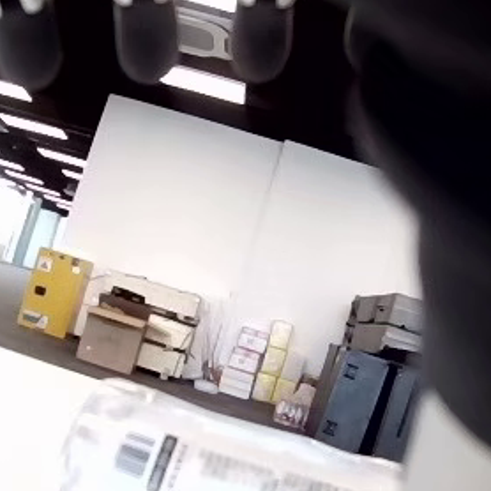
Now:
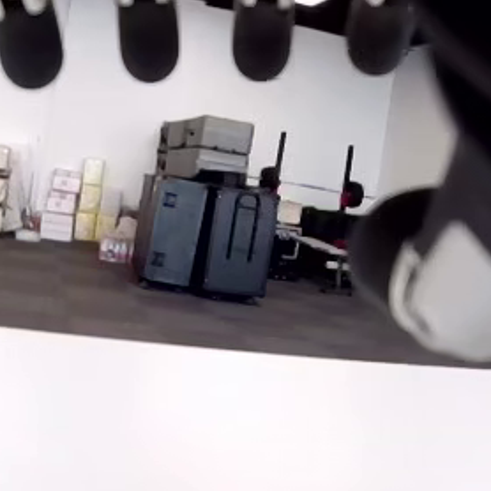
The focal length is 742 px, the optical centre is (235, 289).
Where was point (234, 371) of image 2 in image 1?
hidden
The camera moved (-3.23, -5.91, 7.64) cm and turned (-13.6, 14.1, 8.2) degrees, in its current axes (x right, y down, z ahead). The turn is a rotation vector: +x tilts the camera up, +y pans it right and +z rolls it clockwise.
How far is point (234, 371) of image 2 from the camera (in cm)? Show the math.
Same point in image 1: hidden, so can't triangulate
Estimated depth ≈ 51.7 cm
